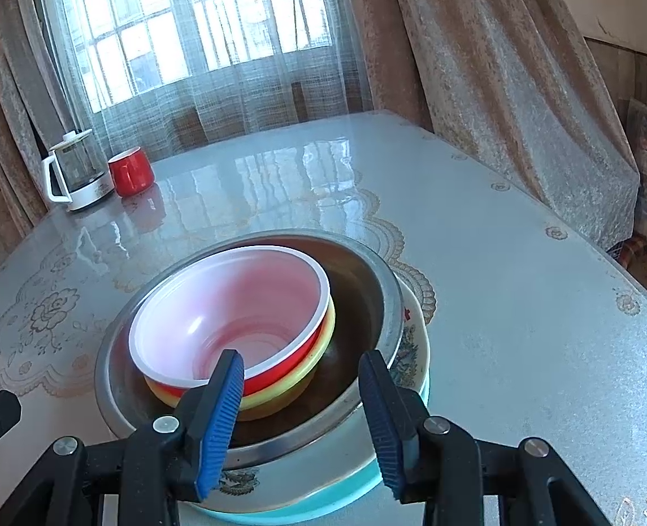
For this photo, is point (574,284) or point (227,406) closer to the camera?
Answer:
point (227,406)
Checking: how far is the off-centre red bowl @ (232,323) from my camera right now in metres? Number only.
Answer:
0.235
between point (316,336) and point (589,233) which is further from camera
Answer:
point (589,233)
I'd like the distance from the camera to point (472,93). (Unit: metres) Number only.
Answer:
0.803
